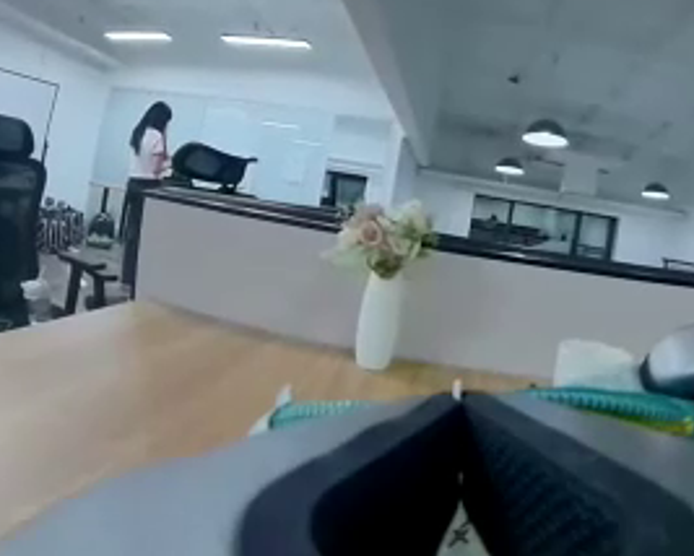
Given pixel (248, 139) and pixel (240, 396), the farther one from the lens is pixel (248, 139).
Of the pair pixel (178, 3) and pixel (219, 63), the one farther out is pixel (219, 63).
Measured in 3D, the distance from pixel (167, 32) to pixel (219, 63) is 84 centimeters.
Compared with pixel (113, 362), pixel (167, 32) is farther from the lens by 409 centimeters.
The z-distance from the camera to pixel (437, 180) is 537 centimeters.
